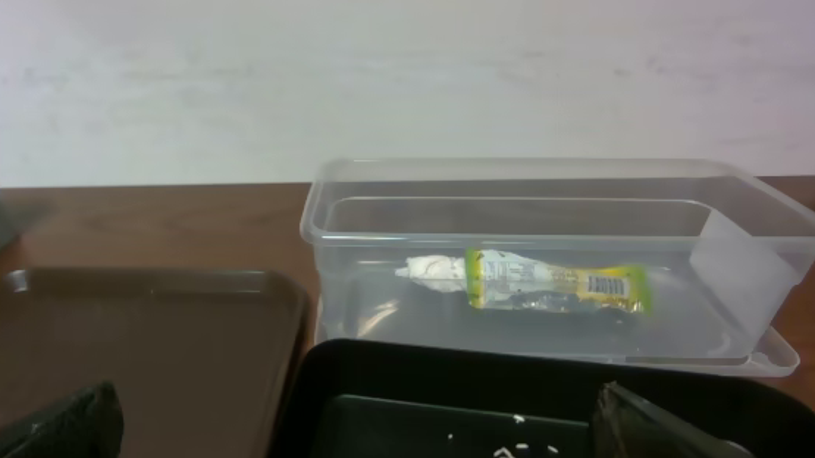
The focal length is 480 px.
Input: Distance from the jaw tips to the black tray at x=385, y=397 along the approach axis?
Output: 168 millimetres
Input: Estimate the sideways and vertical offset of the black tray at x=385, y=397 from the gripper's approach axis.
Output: right 22 millimetres, down 142 millimetres
